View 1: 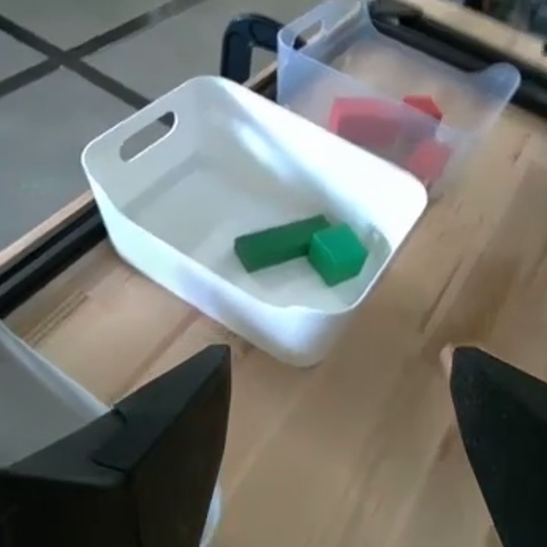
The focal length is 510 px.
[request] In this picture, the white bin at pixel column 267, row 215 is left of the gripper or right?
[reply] Left.
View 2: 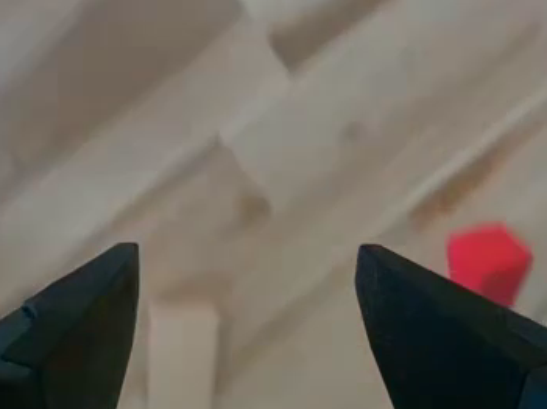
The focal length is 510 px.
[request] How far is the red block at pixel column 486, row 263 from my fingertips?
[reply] 8 inches.
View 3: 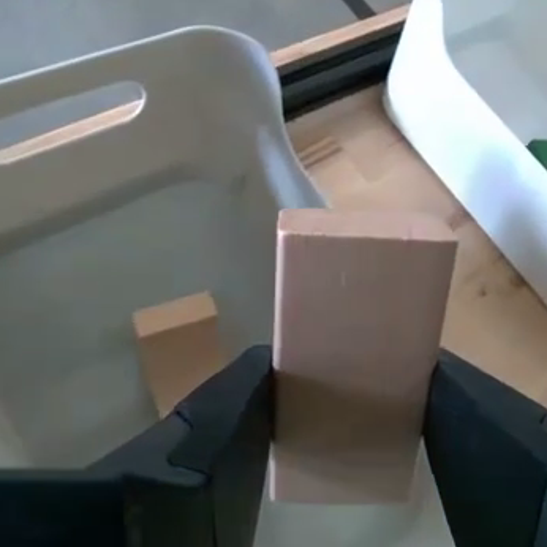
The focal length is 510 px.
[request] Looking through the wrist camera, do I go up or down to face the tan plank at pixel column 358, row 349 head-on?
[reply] Up.
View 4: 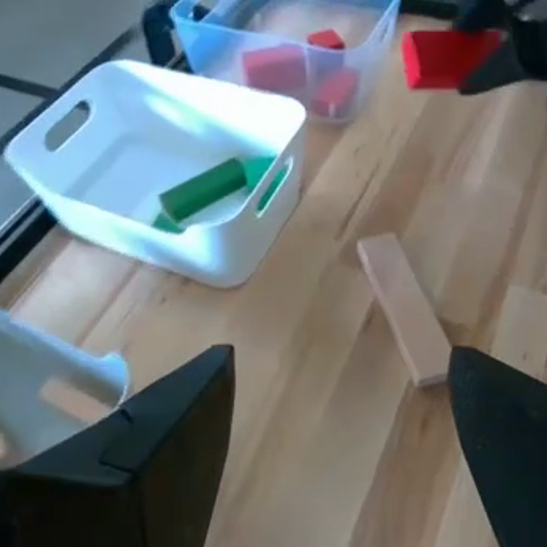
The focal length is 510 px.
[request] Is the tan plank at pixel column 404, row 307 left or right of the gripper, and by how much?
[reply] 2 inches to the right.
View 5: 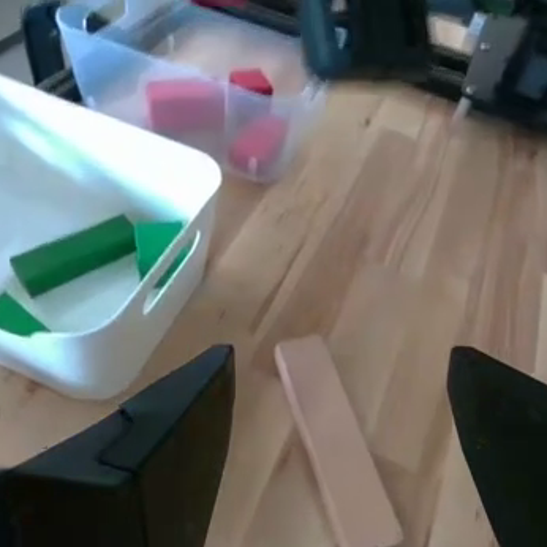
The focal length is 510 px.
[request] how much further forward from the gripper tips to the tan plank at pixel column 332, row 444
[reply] 5 inches.
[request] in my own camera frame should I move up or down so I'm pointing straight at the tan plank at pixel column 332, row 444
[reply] Down.
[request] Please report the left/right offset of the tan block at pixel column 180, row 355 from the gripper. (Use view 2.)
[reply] 1 inch to the left.
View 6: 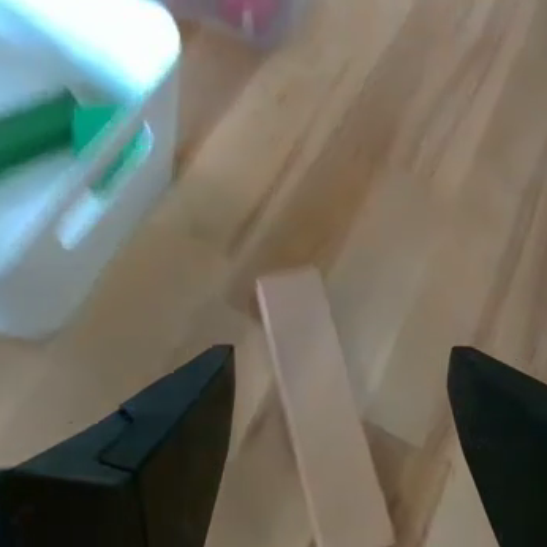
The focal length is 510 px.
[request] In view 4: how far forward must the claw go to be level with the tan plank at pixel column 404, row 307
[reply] 9 inches.
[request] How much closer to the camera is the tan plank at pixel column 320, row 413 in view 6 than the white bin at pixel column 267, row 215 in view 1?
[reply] 7 inches.
